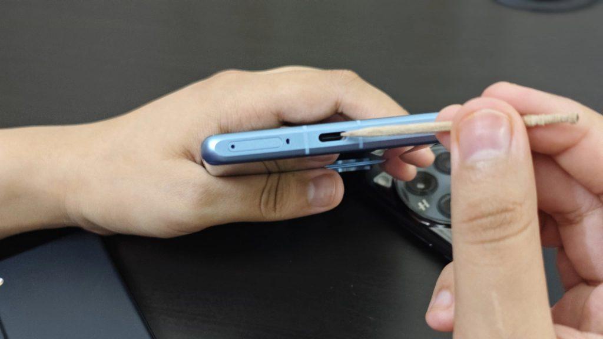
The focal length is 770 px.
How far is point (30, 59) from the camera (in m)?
0.35
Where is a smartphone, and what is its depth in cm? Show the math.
Position in the image: (309, 140)
Edges: (201, 150), (434, 120)
Span in the image = √((434 - 201)² + (150 - 120)²) = 235 px
Real span ≈ 6.6 cm
Distance = focal length × real span / span in the image = 770 × 6.6 / 235 = 21.6 cm
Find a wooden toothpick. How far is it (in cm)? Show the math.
Position in the image: (448, 125)
Edges: (341, 135), (576, 116)
Span in the image = √((576 - 341)² + (135 - 116)²) = 236 px
Real span ≈ 6.1 cm
Distance = focal length × real span / span in the image = 770 × 6.1 / 236 = 19.9 cm
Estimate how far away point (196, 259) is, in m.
0.27
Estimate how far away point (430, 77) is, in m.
0.34
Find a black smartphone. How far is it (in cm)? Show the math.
Position in the image: (419, 200)
Edges: (378, 166), (451, 258)
Span in the image = √((451 - 378)² + (258 - 166)²) = 117 px
Real span ≈ 4.3 cm
Distance = focal length × real span / span in the image = 770 × 4.3 / 117 = 28.3 cm
